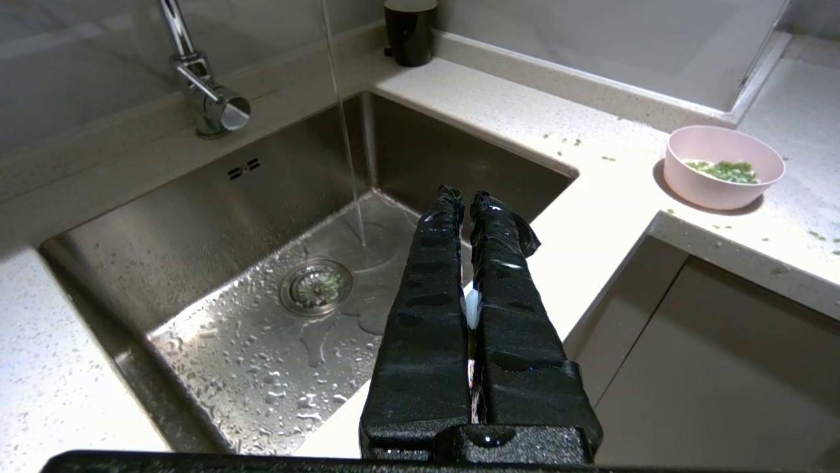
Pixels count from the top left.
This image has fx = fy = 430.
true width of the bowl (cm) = 12.1
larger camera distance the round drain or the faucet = round drain
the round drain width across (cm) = 11.4
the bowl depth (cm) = 53.2
